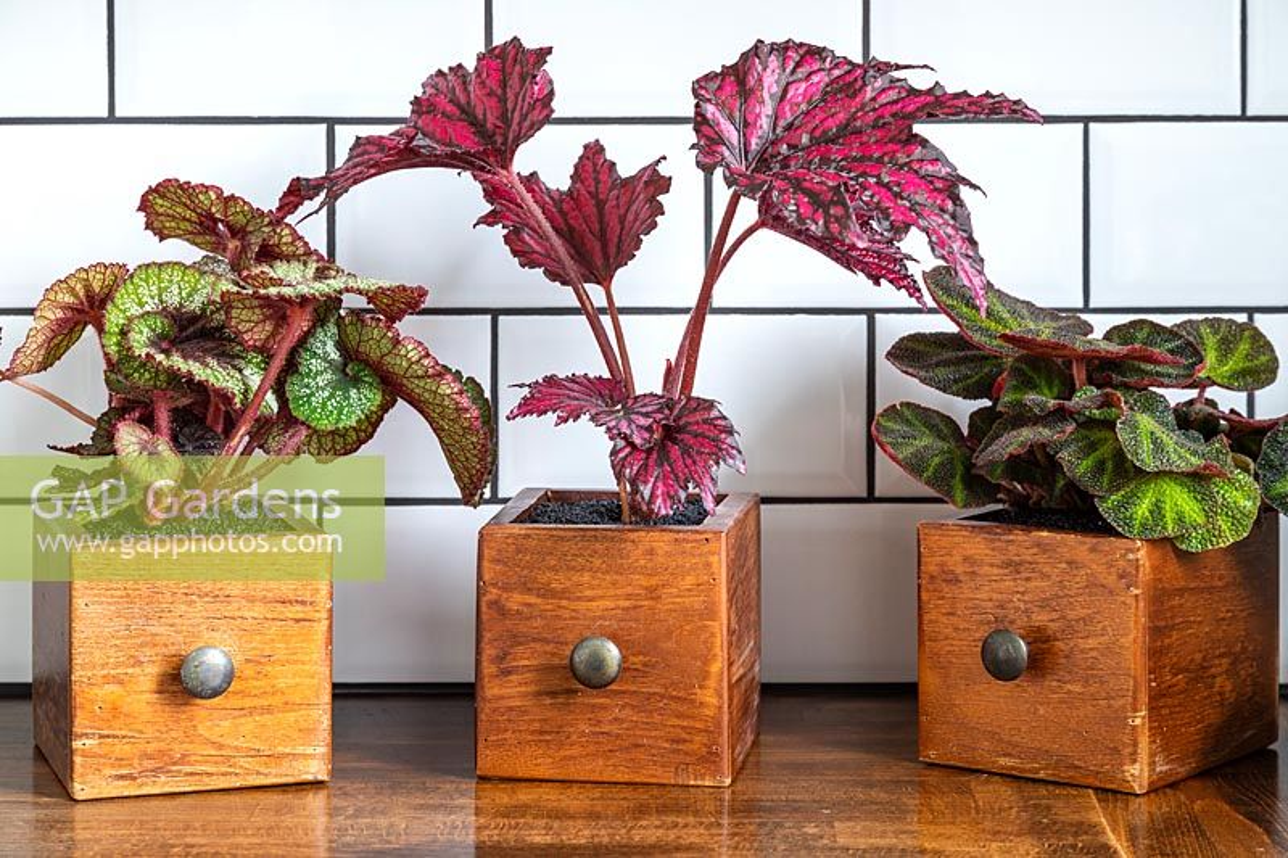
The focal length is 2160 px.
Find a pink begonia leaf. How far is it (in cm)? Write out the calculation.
Position in the image: (842, 155)
Endpoints: (697, 81), (981, 258)
Apparent size = sqrt((981 - 697)^2 + (258 - 81)^2) = 335 px
True size ≈ 15.0 cm
Depth = focal length * true size / apparent size = 2160 * 15.0 / 335 = 96.7 cm
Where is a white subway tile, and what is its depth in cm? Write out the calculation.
Position in the image: (736, 371)
Endpoints: (501, 396), (865, 403)
Apparent size = sqrt((865 - 501)^2 + (403 - 396)^2) = 364 px
True size ≈ 20.7 cm
Depth = focal length * true size / apparent size = 2160 * 20.7 / 364 = 122.8 cm
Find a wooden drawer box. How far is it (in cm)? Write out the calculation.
Position in the image: (1095, 654)
Endpoints: (921, 644), (1275, 660)
Apparent size = sqrt((1275 - 921)^2 + (660 - 644)^2) = 354 px
True size ≈ 17.0 cm
Depth = focal length * true size / apparent size = 2160 * 17.0 / 354 = 103.7 cm
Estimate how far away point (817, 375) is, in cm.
122.4
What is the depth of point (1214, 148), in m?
1.221
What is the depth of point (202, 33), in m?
1.214
